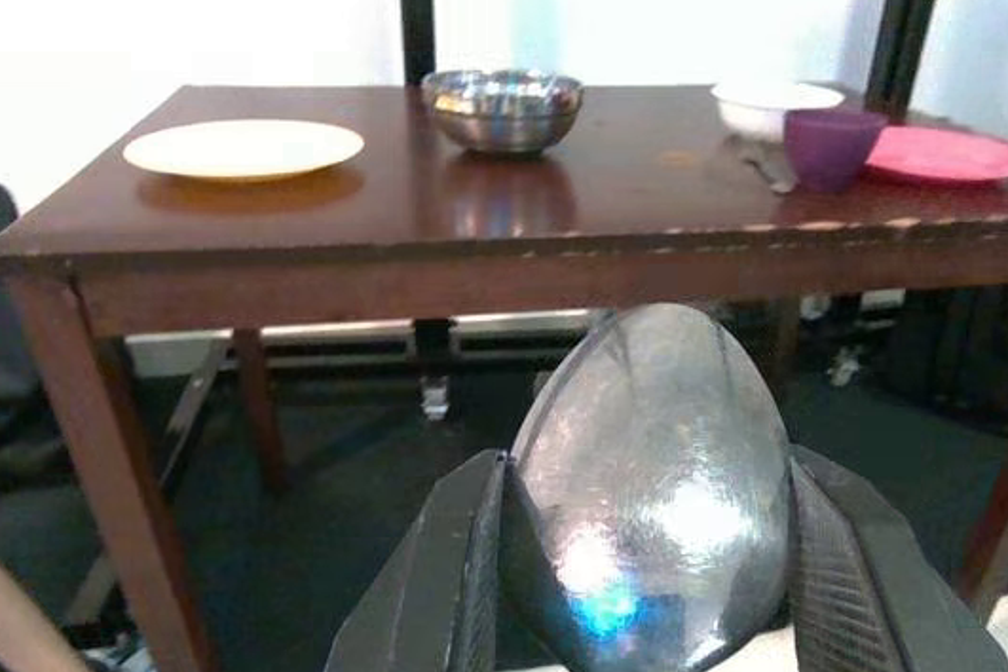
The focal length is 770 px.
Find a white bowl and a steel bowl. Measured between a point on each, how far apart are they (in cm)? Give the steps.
White bowl: at (752, 109), depth: about 86.0 cm
Steel bowl: at (511, 111), depth: about 74.1 cm
Gap in the image plane: about 26.6 cm
Depth gap = 86.0 - 74.1 = 11.9 cm
Total distance = sqrt(gap in the image plane^2 + depth gap^2) = sqrt(26.6^2 + 11.9^2) = 29.1 cm
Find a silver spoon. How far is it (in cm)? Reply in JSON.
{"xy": [646, 504], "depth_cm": 9.4}
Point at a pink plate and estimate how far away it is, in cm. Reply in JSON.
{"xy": [912, 152], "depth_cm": 82.8}
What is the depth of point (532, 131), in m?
0.748
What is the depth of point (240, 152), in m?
0.760
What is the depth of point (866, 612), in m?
0.077
